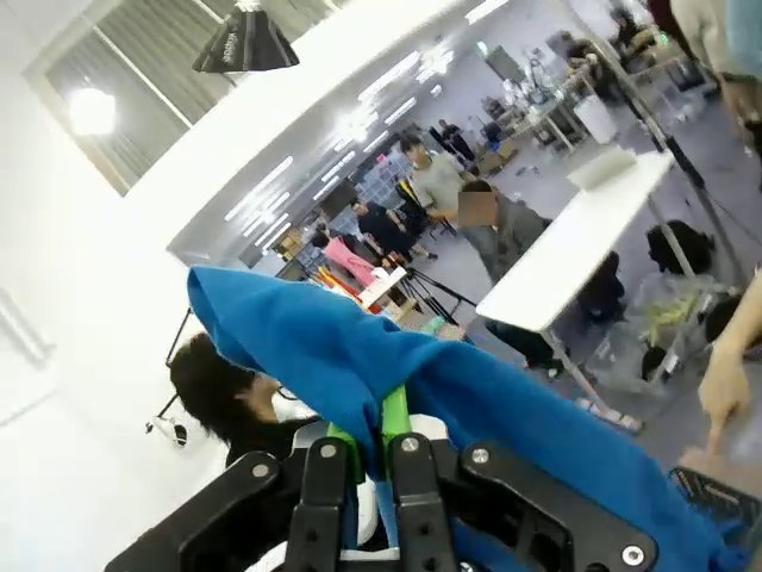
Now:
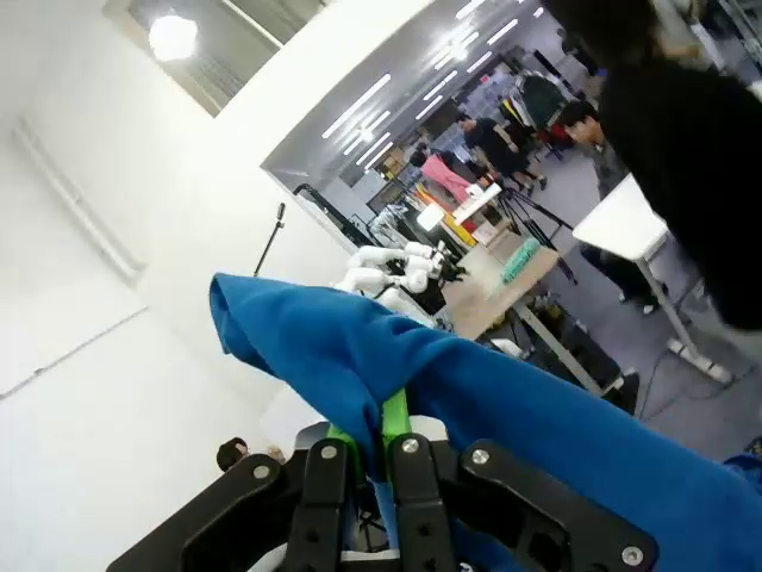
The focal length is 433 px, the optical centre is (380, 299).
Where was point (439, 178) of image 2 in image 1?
[341, 260]
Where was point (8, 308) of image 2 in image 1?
out of view
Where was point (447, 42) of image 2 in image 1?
[347, 124]
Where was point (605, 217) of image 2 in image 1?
[509, 290]
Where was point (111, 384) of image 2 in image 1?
[26, 469]
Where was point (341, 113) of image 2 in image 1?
[244, 195]
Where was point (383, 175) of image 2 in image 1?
[281, 256]
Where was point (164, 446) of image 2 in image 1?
[84, 534]
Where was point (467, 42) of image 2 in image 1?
[366, 123]
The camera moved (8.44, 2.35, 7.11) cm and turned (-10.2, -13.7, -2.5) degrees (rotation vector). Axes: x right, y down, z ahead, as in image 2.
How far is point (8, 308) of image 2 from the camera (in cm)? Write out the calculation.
Match in image 1: out of view, so can't triangulate
Depth ~ 263.1 cm
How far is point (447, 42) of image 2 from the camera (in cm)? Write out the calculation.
Match in image 1: (347, 124)
Lens distortion: too large to triangulate
Depth ~ 466.7 cm
